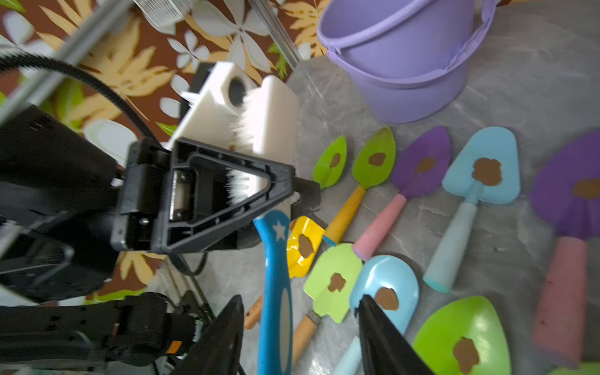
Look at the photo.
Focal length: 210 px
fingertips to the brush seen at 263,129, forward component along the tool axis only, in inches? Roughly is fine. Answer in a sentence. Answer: The forward offset of the brush seen at 263,129 from the gripper's fingertips along the gripper's pointing direction is 3 inches.
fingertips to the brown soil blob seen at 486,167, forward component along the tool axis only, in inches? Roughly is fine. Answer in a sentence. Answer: The forward offset of the brown soil blob seen at 486,167 from the gripper's fingertips along the gripper's pointing direction is 7 inches.
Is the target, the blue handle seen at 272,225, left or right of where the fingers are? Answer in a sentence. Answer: In this image, the blue handle seen at 272,225 sits on the gripper's left.
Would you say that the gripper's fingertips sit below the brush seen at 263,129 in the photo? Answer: Yes.
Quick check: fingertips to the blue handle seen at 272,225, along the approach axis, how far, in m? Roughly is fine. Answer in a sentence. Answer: The remaining forward travel before the fingers are even with the blue handle seen at 272,225 is 0.04 meters.
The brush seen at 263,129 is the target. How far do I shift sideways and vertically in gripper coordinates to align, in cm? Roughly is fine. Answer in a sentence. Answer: To line the gripper up with the brush seen at 263,129 in its own frame, it should move 2 centimeters left and 6 centimeters up.
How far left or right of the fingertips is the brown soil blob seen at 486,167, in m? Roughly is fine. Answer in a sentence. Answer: Seen from the wrist camera, the brown soil blob seen at 486,167 is offset from the fingertips by 0.23 meters right.
